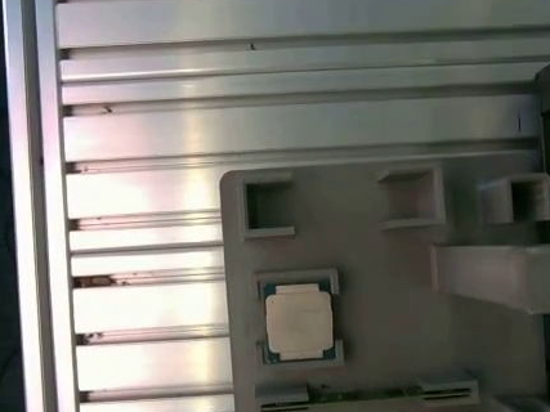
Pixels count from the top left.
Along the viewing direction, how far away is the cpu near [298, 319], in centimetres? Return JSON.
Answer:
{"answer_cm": 32.9}
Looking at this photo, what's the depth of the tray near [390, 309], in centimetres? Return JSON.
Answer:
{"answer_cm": 34.5}
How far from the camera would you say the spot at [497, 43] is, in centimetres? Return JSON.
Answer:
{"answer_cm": 36.6}
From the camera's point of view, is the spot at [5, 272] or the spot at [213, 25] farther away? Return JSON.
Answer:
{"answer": "spot at [5, 272]"}
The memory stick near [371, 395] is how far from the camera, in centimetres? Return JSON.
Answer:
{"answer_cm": 33.2}
